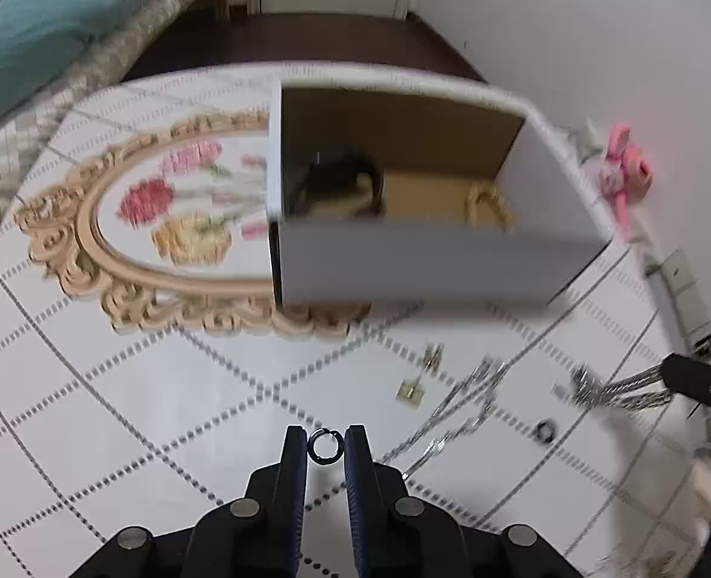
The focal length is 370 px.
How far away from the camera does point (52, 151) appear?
25.4 centimetres

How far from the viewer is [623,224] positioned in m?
0.671

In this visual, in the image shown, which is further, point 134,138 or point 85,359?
point 134,138

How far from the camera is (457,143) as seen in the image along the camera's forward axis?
0.252 m

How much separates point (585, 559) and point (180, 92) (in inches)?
20.10

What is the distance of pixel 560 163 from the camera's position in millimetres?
204

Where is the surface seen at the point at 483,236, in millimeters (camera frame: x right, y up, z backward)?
(58, 25, -159)

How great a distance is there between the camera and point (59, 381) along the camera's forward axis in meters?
0.153

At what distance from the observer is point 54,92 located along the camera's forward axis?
31.2 cm

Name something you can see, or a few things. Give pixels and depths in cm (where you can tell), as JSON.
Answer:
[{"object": "table", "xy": [129, 413], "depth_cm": 15.3}, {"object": "small black ring", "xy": [324, 447]}, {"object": "box", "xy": [416, 269], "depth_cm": 17.8}]

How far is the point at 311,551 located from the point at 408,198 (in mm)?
226

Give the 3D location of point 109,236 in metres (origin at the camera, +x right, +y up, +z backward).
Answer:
(-0.163, 0.041, -0.208)

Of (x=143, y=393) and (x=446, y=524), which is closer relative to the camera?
(x=446, y=524)

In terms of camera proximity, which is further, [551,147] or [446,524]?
[551,147]

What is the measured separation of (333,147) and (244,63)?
137.3 centimetres

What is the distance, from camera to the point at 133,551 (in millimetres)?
51

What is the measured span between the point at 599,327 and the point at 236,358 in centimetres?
24.8

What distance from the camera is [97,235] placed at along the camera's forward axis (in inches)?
8.17
